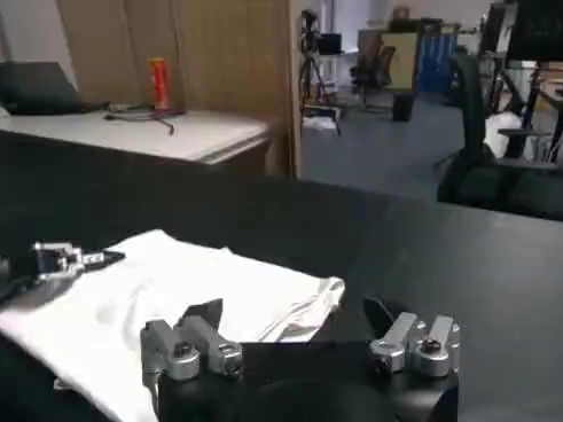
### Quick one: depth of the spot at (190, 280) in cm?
41.8 cm

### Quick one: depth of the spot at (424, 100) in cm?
656.1 cm

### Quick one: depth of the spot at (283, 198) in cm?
69.1 cm

